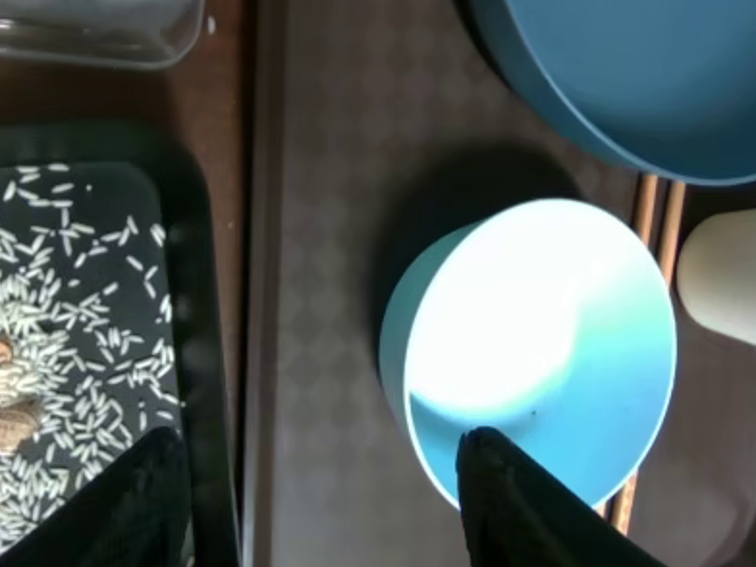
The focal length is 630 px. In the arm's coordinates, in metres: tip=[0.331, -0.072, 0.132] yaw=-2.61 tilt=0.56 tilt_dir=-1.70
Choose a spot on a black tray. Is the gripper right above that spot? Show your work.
Black tray: pixel (128, 153)
Going straight down, the gripper lands at: (180, 325)
Gap right in the image: about -0.017 m
Gap up in the image: about 0.059 m
Image right, in the arm's axes = (cos(yaw), sin(yaw)) = (cos(-2.61), sin(-2.61)) = (-0.862, -0.507)
Image up, in the arm's axes = (-sin(yaw), cos(yaw)) = (0.507, -0.862)
Move = gap right * image right + gap up * image up = -0.017 * (-0.862, -0.507) + 0.059 * (0.507, -0.862) = (0.045, -0.042) m
Target = tip + move = (0.331, -0.072) + (0.045, -0.042) = (0.376, -0.114) m
Length of the move = sqrt(0.045^2 + (-0.042)^2) = 0.062 m
Lined up (within 0.02 m)? 0.062 >= 0.02, so no
